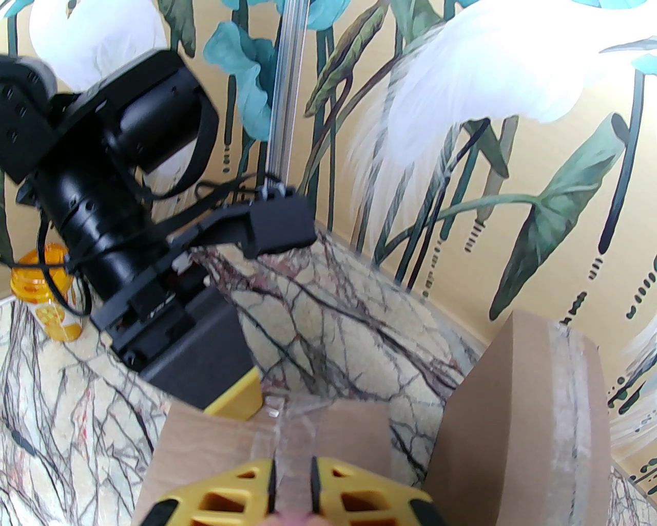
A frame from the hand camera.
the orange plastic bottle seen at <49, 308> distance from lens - 33.0 cm
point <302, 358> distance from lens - 42.1 cm
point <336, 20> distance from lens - 48.3 cm
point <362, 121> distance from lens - 53.6 cm
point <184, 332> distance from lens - 15.8 cm
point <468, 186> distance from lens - 43.0 cm
